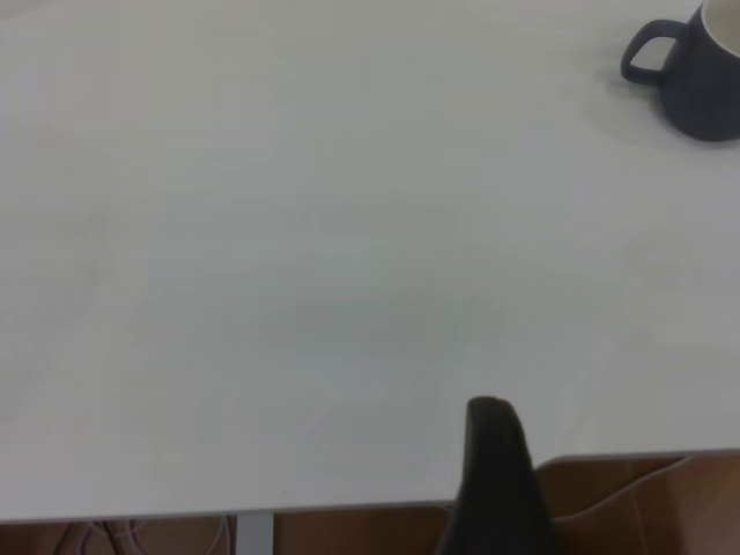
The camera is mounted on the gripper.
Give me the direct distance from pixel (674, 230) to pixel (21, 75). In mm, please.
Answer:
Roughly 540mm.
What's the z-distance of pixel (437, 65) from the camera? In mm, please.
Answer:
Its depth is about 598mm.
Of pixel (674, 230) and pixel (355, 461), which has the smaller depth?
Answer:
Pixel (355, 461) is nearer.
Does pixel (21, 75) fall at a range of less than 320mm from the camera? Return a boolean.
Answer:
false
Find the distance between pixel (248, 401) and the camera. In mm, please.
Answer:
Approximately 472mm.
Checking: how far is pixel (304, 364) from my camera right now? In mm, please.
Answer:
I'd say 482mm.
